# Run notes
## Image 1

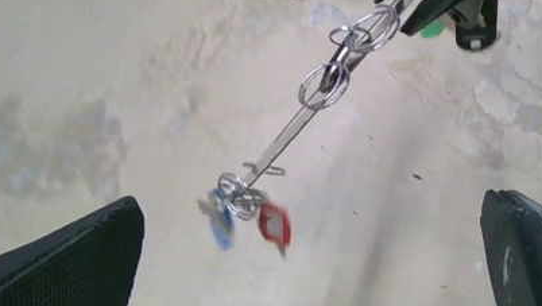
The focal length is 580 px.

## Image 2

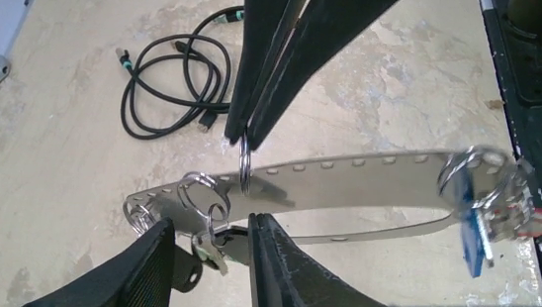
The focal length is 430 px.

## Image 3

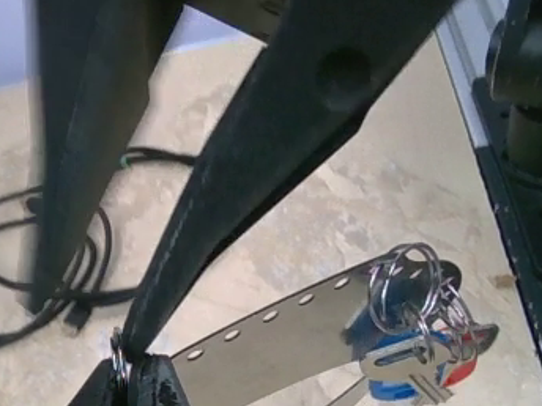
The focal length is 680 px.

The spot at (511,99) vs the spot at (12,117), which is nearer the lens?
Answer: the spot at (511,99)
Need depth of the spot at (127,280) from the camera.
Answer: 52.0 centimeters
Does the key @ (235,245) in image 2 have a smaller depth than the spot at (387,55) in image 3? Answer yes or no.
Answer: no
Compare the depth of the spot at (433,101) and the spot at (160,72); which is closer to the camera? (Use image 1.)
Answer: the spot at (433,101)
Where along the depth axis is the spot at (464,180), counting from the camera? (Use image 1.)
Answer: 40.8 centimeters
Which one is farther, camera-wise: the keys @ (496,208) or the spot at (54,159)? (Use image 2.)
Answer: the spot at (54,159)
